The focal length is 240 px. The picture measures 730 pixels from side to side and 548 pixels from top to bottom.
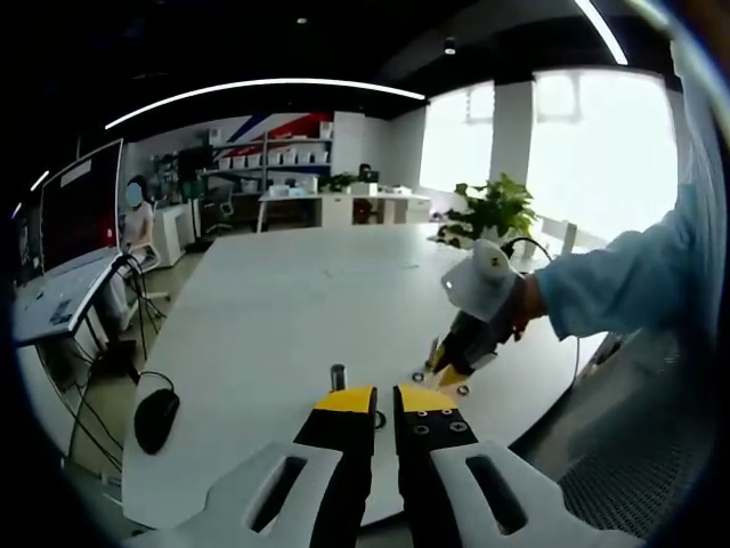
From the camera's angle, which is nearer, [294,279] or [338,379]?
[338,379]

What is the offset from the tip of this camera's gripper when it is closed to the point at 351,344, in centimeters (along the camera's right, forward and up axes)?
(-4.9, 29.1, -6.6)

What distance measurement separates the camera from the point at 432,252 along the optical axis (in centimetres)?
95.1

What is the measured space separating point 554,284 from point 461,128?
12.574 feet

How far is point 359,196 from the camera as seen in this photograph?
3.028 metres

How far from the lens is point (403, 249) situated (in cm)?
96.1

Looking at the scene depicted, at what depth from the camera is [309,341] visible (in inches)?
16.06

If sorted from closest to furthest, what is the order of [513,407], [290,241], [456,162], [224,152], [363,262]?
[513,407], [363,262], [290,241], [456,162], [224,152]

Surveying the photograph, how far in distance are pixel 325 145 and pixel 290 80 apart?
75.00 inches

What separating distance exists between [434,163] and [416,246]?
11.445ft

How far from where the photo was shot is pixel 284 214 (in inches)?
174.54

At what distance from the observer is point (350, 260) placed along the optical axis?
79.3 cm

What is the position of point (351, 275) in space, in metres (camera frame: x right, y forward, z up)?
(-0.083, 0.687, 0.007)

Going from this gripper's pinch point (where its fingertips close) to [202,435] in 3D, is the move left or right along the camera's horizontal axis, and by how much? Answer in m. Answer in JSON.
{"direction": "left", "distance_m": 0.228}

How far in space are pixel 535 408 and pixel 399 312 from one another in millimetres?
339

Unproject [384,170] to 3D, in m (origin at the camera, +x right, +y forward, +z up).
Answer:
(0.093, 5.556, 2.644)

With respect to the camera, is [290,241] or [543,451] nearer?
[543,451]

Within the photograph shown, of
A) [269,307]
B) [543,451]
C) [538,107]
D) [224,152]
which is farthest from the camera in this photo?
[224,152]

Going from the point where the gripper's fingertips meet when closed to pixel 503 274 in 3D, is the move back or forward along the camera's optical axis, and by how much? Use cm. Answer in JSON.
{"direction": "forward", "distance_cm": 8.2}

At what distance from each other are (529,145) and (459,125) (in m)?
1.513

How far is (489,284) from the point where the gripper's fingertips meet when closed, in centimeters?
14.8

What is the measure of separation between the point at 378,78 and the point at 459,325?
471.9 centimetres

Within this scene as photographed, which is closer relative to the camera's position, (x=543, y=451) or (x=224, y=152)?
(x=543, y=451)

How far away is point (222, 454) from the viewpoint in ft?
0.604

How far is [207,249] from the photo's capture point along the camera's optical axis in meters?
3.092

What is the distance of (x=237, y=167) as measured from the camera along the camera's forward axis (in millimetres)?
4142

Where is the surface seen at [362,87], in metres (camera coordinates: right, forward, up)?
(-0.354, 3.464, 3.542)
